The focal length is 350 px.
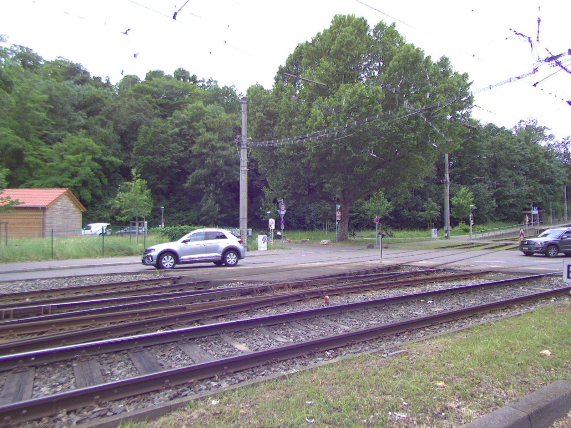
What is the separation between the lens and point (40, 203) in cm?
2939

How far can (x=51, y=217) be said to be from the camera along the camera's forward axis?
30531mm

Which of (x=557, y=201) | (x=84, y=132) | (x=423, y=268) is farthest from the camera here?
(x=557, y=201)

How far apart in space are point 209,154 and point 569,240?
136 feet

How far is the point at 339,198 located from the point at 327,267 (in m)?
25.5

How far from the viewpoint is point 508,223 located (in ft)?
204

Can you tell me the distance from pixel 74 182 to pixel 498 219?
66137 millimetres

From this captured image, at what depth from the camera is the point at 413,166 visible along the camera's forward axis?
41.6 metres

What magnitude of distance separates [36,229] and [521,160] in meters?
82.3

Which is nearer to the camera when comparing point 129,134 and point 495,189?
point 129,134

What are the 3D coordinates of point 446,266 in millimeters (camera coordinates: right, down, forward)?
(6394, 2035, 14261)

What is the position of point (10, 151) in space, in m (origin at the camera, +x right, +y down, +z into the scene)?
(-39.27, -8.56, 48.55)

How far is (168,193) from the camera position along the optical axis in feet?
181

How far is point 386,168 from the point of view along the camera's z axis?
1614 inches

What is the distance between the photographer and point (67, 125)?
5543cm

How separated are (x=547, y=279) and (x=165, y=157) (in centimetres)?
4678

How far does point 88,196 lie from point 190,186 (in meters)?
14.3

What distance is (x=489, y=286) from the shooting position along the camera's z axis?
32.1ft

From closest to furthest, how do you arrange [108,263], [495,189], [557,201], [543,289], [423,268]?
[543,289] < [423,268] < [108,263] < [495,189] < [557,201]

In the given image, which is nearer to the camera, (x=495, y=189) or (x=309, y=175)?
(x=309, y=175)

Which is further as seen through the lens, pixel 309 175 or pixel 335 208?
pixel 309 175

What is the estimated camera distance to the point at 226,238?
14535 millimetres

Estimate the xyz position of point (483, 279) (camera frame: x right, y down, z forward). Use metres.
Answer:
(5.57, 1.78, 10.17)
